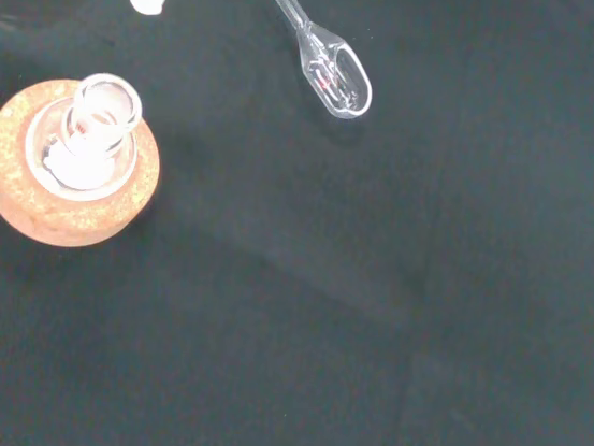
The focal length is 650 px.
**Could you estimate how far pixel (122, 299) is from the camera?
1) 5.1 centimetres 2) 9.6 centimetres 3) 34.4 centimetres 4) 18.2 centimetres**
3

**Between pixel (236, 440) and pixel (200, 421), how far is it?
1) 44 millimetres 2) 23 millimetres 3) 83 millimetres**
2

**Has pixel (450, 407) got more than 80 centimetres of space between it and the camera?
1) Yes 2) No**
2

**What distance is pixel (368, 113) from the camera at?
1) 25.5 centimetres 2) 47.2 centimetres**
2

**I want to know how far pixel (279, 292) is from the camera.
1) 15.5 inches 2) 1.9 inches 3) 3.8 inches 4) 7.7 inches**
1

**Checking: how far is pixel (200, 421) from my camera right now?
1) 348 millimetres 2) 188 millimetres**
1

